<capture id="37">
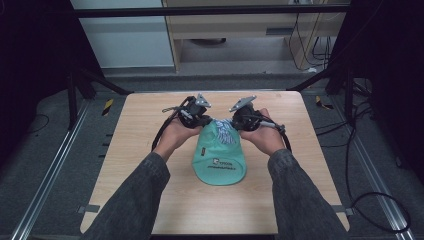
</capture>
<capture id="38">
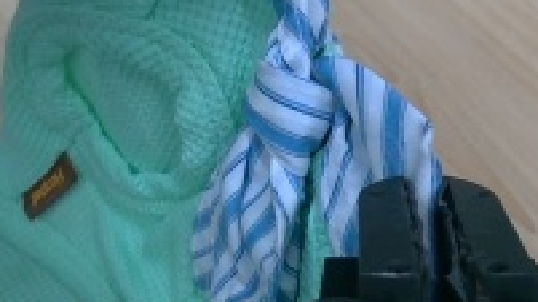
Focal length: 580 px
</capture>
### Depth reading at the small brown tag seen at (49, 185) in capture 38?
around 22.4 cm

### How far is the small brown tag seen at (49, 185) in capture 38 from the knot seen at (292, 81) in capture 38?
around 14.7 cm

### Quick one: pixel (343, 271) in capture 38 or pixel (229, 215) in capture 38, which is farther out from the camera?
pixel (229, 215) in capture 38

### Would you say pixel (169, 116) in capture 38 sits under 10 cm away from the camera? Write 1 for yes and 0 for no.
0

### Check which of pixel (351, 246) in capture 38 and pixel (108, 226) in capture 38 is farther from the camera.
pixel (108, 226) in capture 38

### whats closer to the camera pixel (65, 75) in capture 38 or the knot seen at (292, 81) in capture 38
the knot seen at (292, 81) in capture 38

